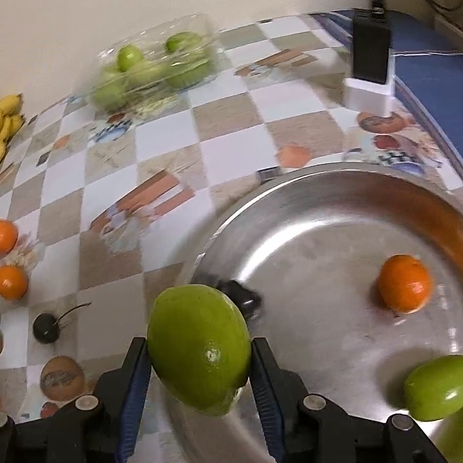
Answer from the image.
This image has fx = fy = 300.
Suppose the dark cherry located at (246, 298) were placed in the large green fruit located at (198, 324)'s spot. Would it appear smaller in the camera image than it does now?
no
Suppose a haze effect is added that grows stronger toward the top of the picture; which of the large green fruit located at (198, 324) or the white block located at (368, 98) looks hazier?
the white block
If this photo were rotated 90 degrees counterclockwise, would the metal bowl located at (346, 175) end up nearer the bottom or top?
top
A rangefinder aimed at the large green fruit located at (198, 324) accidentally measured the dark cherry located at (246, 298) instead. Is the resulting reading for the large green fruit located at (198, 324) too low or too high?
too high
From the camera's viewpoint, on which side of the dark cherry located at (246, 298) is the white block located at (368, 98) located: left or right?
right
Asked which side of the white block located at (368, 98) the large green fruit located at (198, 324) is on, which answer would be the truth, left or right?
left
